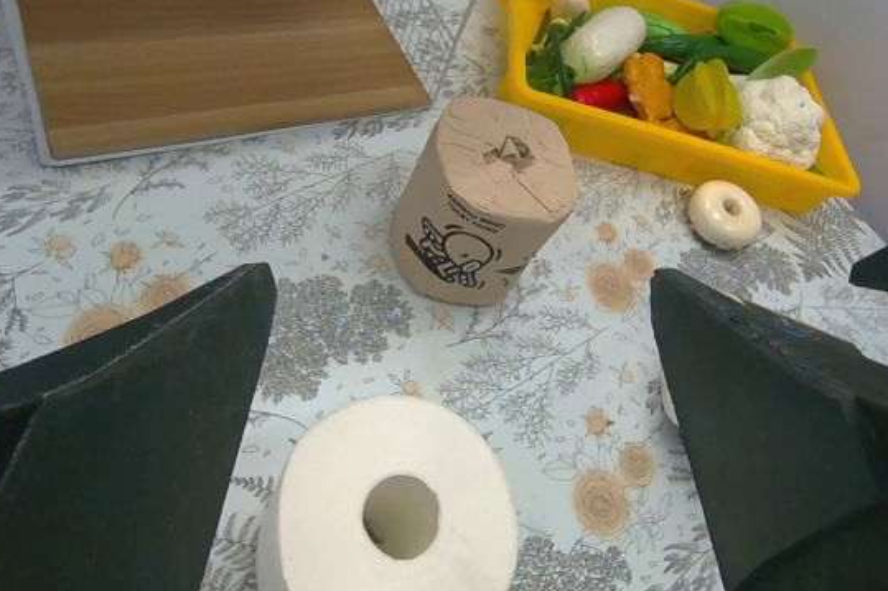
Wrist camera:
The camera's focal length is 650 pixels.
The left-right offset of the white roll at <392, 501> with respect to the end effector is 0.03 meters to the left.
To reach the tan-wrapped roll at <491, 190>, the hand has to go right.
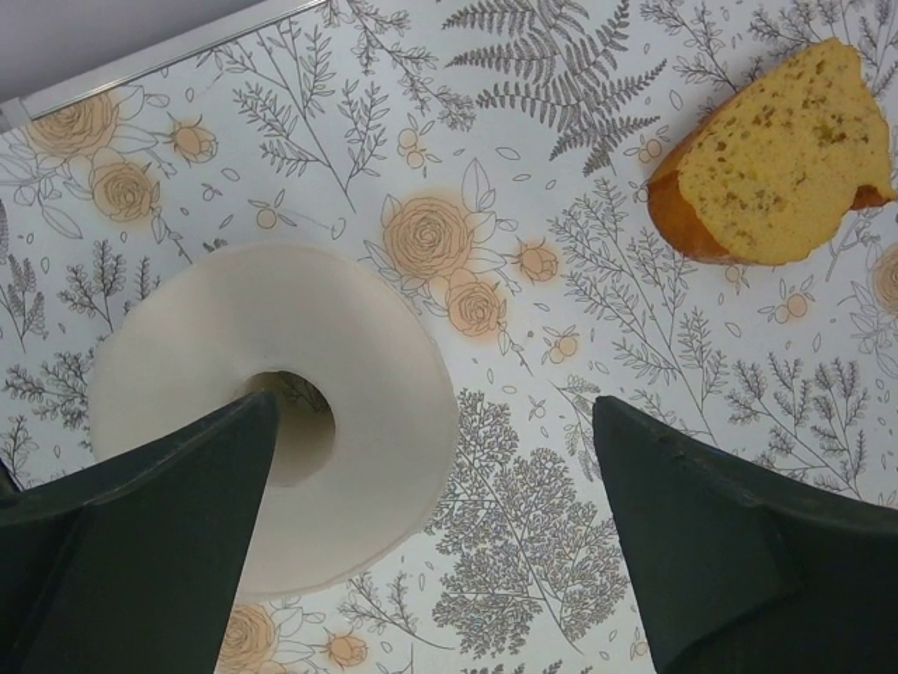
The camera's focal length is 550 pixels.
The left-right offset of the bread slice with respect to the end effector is 0.15 meters to the right.
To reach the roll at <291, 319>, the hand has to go left.
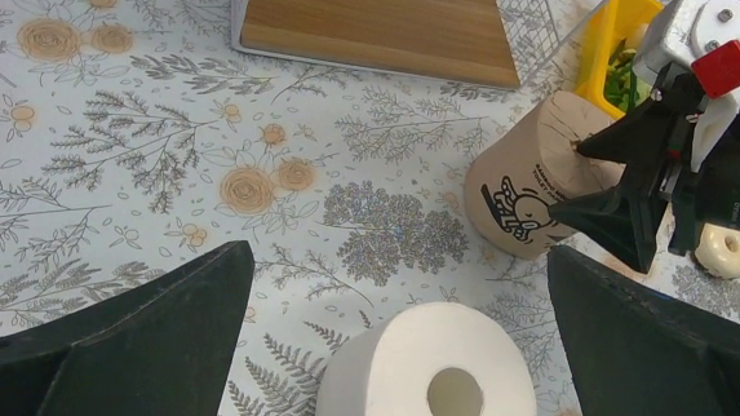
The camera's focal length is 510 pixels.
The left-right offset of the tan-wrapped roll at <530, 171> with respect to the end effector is 0.10 meters to the right.
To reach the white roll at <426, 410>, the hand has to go right.
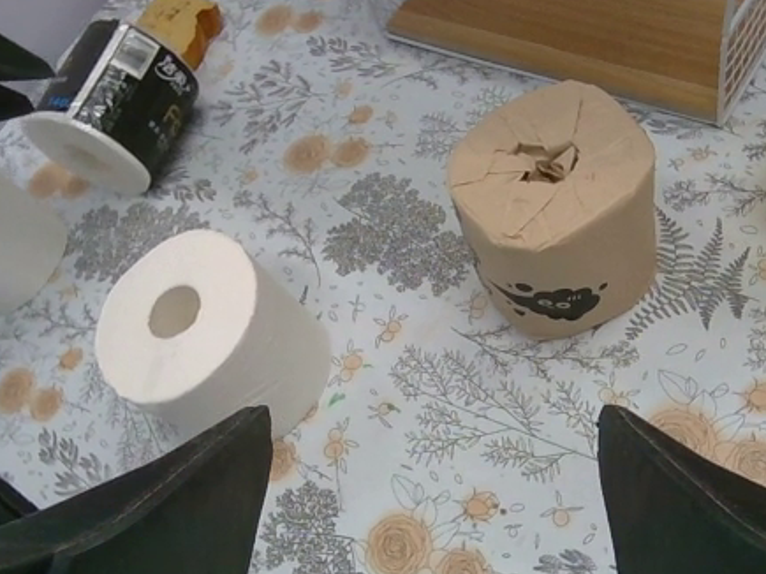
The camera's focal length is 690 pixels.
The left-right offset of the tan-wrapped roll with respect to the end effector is 0.06 meters to the right.
